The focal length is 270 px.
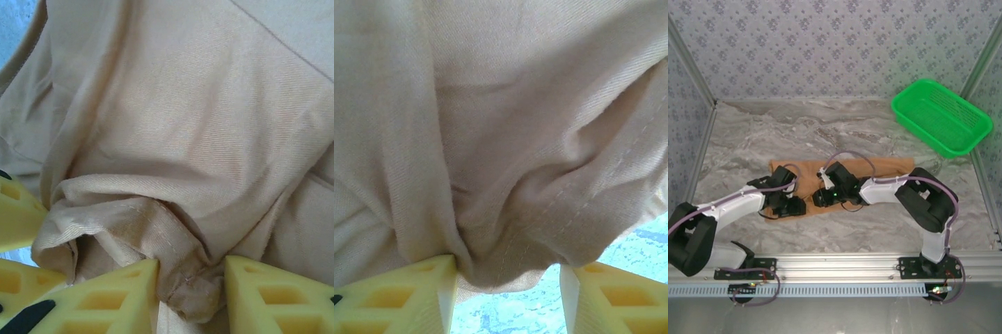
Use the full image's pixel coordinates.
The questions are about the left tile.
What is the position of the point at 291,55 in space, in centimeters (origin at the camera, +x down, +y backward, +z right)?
(-3.3, -7.7, 3.7)

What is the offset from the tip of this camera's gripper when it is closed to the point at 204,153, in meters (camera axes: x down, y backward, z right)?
(-0.040, -0.001, 0.004)

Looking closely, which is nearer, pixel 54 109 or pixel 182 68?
pixel 182 68

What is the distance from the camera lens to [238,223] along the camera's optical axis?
85 millimetres

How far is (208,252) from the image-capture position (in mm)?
91

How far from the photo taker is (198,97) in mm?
97

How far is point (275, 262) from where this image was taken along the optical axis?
0.279ft

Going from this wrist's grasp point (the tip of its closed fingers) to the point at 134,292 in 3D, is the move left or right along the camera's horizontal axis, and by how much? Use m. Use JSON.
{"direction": "left", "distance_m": 0.017}

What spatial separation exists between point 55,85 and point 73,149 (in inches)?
1.73

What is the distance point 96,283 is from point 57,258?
0.058 meters

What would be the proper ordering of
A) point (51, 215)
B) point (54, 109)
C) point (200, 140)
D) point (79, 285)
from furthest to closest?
point (54, 109)
point (51, 215)
point (200, 140)
point (79, 285)

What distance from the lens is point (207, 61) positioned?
0.309 ft

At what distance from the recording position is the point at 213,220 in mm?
88

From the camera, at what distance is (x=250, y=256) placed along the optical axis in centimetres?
8.7

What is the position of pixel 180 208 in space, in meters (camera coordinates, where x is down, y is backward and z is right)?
(0.014, -0.093, 0.005)

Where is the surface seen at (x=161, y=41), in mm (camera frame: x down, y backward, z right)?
(-50, -108, -2)

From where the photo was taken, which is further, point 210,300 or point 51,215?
point 51,215

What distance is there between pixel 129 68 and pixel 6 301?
9.8cm

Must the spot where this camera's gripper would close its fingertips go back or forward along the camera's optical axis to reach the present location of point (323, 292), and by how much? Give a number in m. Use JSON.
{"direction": "back", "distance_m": 0.030}

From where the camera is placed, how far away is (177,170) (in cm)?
10.0

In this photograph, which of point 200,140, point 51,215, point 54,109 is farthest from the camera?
point 54,109

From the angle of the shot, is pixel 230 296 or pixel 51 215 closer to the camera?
pixel 230 296

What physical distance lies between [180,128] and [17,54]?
0.145m

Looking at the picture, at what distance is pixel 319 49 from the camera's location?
2.86 inches

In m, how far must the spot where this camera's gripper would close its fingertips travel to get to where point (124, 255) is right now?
0.025

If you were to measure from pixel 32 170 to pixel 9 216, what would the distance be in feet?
0.132

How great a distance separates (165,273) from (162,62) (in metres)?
0.078
